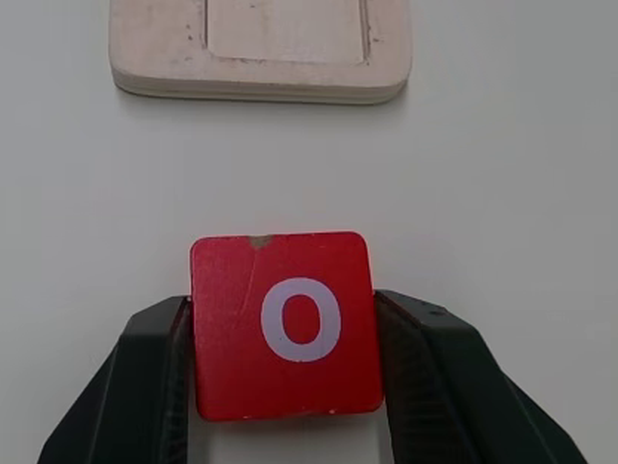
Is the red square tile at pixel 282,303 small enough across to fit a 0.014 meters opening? no
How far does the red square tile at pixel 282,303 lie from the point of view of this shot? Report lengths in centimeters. 9.2 centimeters
